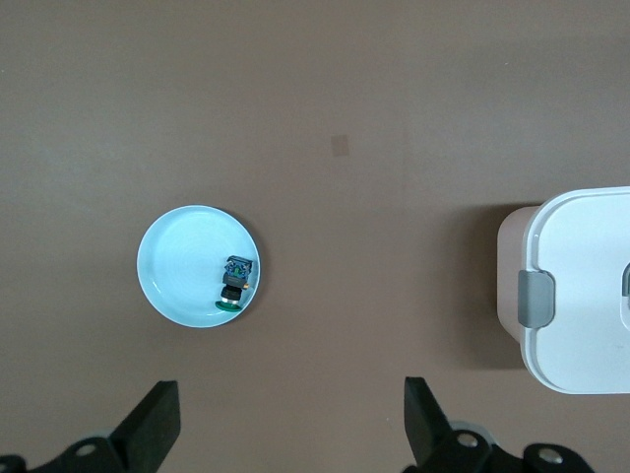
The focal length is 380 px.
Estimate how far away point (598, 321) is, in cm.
42.6
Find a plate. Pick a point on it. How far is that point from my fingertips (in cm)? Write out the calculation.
Where the fingertips would meet: pixel (294, 385), depth ≈ 16.4 cm
Plate: pixel (187, 246), depth ≈ 57.7 cm
Forward = object depth - fingertip depth = 57.7 - 16.4 = 41.3 cm
Right of the fingertips ≈ -18.7 cm
Down from the fingertips ≈ -5.3 cm
Straight-line distance = √(forward² + right² + down²) = √(41.3² + (-18.7)² + (-5.3)²) = 45.6 cm
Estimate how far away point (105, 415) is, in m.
0.616
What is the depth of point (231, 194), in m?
0.570
